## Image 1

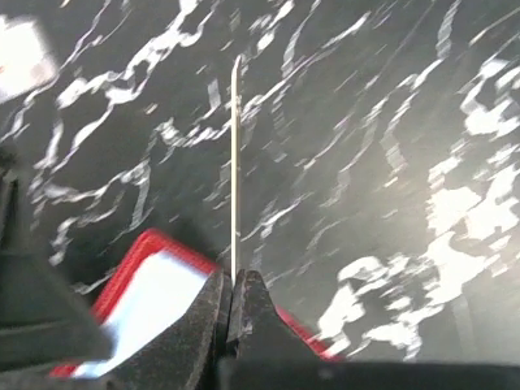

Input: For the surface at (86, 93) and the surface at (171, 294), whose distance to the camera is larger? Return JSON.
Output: {"value": "surface at (86, 93)"}
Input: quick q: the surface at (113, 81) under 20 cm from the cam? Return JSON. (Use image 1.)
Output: {"value": false}
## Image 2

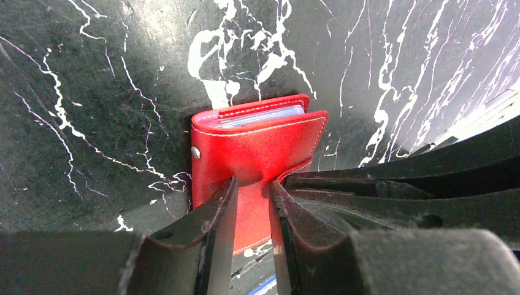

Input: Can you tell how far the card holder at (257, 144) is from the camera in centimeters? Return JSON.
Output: {"value_cm": 13.9}
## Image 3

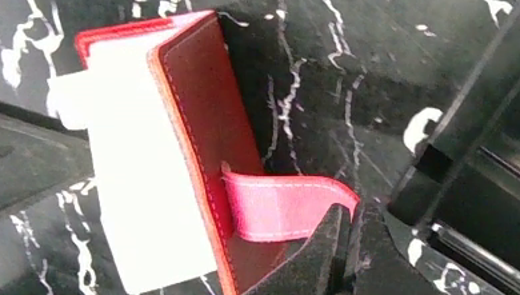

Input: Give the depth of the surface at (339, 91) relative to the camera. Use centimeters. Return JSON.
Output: {"value_cm": 21.3}
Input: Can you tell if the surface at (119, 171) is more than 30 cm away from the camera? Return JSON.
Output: {"value": false}
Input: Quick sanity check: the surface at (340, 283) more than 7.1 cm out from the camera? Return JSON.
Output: {"value": true}
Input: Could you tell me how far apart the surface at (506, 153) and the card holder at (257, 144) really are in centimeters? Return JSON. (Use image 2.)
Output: {"value_cm": 10.3}
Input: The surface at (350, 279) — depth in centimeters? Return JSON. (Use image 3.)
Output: {"value_cm": 9.2}
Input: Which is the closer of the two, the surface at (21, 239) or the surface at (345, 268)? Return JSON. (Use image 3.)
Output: {"value": "surface at (345, 268)"}
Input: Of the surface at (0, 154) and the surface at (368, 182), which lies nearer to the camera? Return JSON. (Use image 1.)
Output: {"value": "surface at (0, 154)"}
